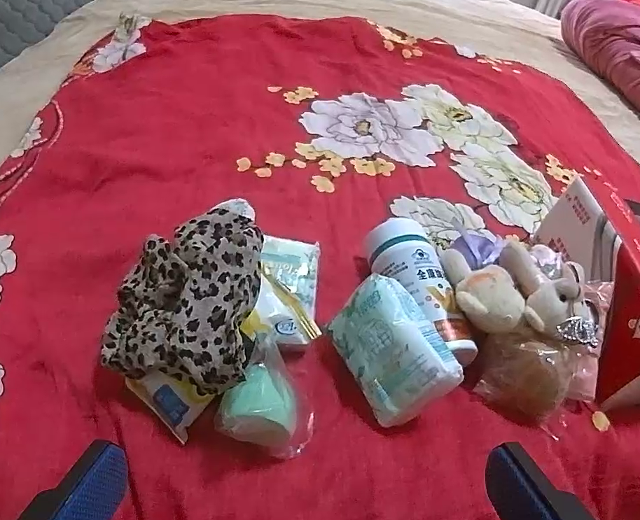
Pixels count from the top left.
1. What's the depth to pixel <408, 246> in inches?
Approximately 11.5 in.
2. Find a wipes pack and give the pixel.
<390, 348>
3. Point to a white bottle, then give the depth in inches.
<415, 267>, 11.1 in
4. The leopard-print cloth is how far from the camera in inches?
Approximately 7.9 in.
